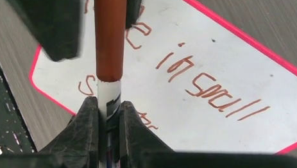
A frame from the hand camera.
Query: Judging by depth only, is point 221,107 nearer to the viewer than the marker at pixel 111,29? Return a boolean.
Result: false
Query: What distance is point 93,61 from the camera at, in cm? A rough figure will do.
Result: 38 cm from the camera.
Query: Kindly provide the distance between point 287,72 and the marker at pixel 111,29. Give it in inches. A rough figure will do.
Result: About 10 in.
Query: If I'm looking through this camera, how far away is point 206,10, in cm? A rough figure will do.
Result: It's roughly 29 cm from the lens.
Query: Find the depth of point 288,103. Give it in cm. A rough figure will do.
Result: The camera is 32 cm from point 288,103.
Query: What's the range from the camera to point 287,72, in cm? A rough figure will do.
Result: About 30 cm.
